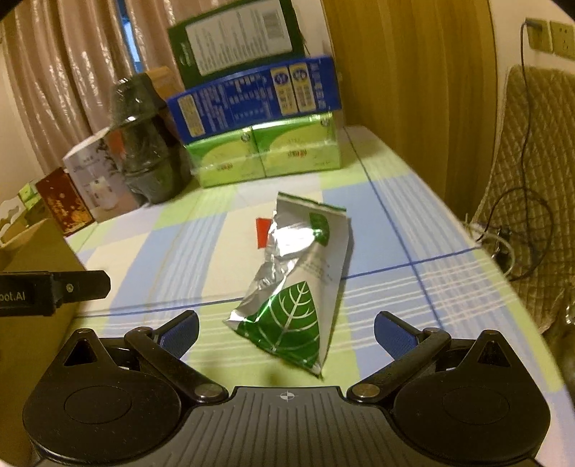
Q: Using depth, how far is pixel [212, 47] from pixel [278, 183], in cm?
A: About 25.5 cm apart.
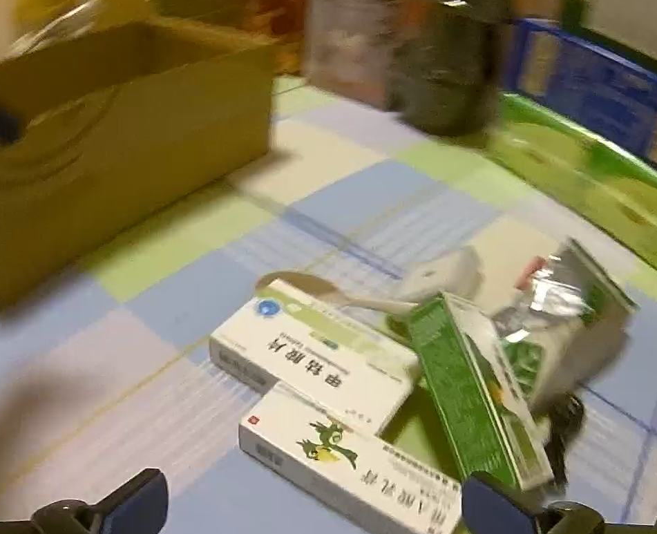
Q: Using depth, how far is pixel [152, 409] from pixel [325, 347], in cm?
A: About 11.1 cm apart.
